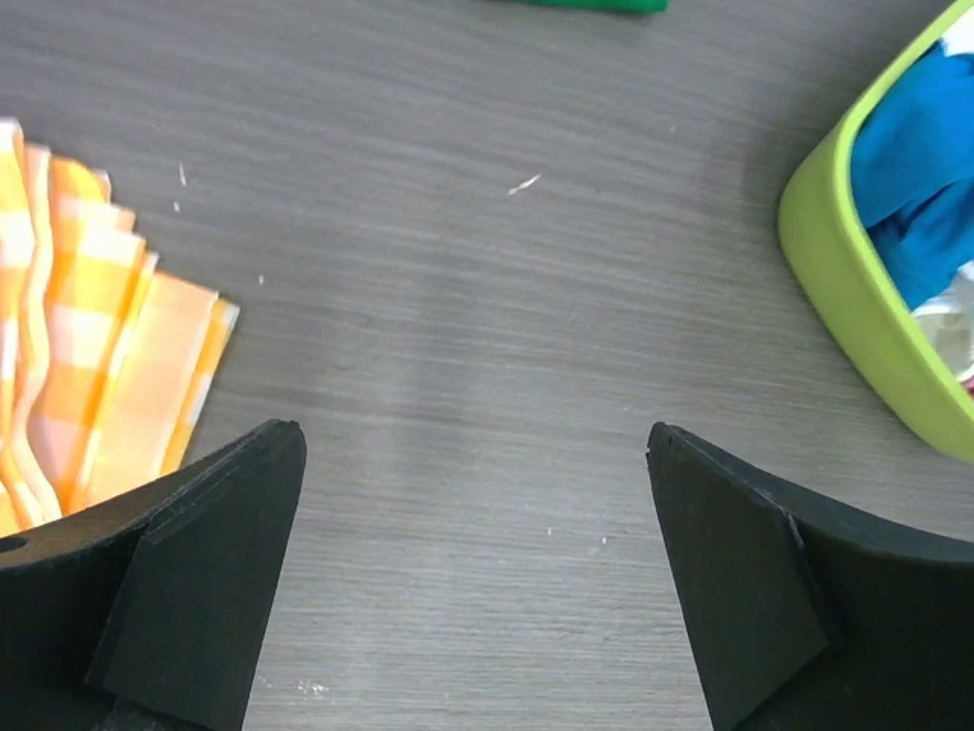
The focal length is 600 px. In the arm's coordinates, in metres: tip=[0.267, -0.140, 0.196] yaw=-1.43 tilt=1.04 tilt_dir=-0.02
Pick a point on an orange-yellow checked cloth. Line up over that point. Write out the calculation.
Orange-yellow checked cloth: pixel (107, 351)
Going straight down, the gripper lands at: (391, 447)
Error right in the picture ≈ -0.136 m
Error up in the picture ≈ 0.046 m
Picture right, in the arm's axes = (cos(yaw), sin(yaw)) = (cos(-1.43), sin(-1.43)) = (0.140, -0.990)
Picture up, in the arm's axes = (-sin(yaw), cos(yaw)) = (0.990, 0.140)
Move = error right * picture right + error up * picture up = -0.136 * (0.140, -0.990) + 0.046 * (0.990, 0.140) = (0.026, 0.141) m
Target = tip + move = (0.267, -0.140) + (0.026, 0.141) = (0.293, 0.001) m
Length of the move = sqrt(0.026^2 + 0.141^2) = 0.143 m
Lined up already (within 0.02 m)? 0.143 >= 0.02, so no
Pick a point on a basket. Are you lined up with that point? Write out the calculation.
Basket: pixel (853, 290)
Going straight down, the gripper lands at: (391, 447)
Error right in the picture ≈ 0.253 m
Error up in the picture ≈ 0.088 m
Picture right, in the arm's axes = (cos(yaw), sin(yaw)) = (cos(-1.43), sin(-1.43)) = (0.140, -0.990)
Picture up, in the arm's axes = (-sin(yaw), cos(yaw)) = (0.990, 0.140)
Move = error right * picture right + error up * picture up = 0.253 * (0.140, -0.990) + 0.088 * (0.990, 0.140) = (0.123, -0.238) m
Target = tip + move = (0.267, -0.140) + (0.123, -0.238) = (0.390, -0.378) m
Length of the move = sqrt(0.123^2 + (-0.238)^2) = 0.268 m
Lined up (within 0.02 m)? 0.268 >= 0.02, so no
